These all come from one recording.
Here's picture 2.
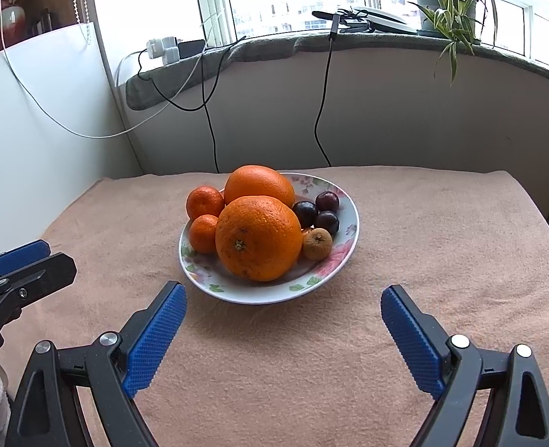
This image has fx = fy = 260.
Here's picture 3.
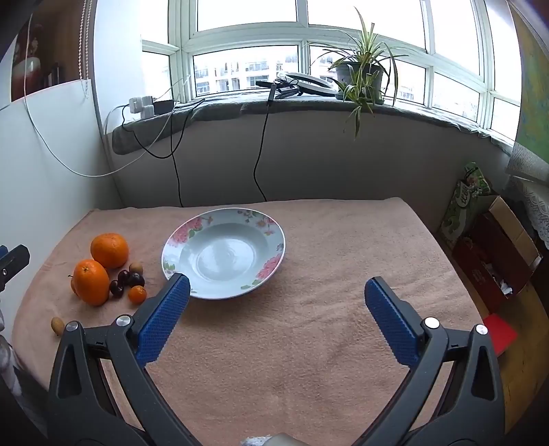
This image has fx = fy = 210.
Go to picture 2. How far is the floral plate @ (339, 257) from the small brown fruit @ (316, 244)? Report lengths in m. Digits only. 0.022
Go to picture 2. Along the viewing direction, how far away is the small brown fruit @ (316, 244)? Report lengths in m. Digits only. 0.211
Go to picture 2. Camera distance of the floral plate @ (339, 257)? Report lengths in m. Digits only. 0.207
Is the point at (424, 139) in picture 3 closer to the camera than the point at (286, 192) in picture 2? no
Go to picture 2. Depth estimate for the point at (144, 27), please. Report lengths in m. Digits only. 0.537
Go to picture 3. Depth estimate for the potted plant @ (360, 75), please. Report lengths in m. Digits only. 0.330
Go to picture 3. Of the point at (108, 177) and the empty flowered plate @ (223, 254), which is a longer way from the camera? point at (108, 177)
